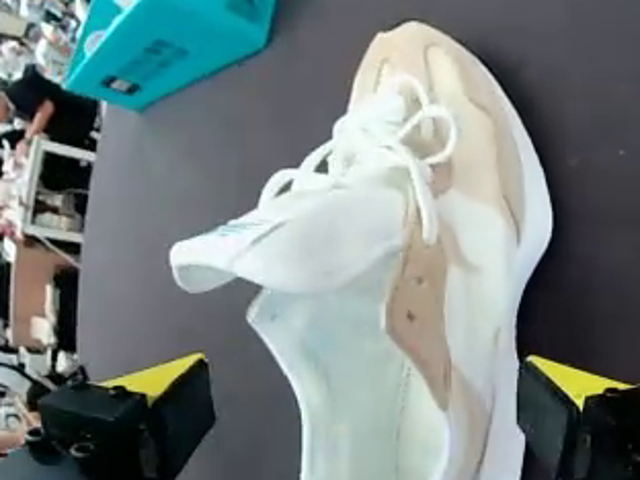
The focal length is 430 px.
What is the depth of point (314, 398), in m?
0.182
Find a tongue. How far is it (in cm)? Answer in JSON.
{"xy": [310, 241], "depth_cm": 13.4}
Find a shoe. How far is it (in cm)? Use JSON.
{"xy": [392, 251], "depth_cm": 15.5}
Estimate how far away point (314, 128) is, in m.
0.351
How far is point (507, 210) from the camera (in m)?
0.191
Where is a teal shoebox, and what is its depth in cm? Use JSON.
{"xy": [183, 1], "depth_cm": 33.7}
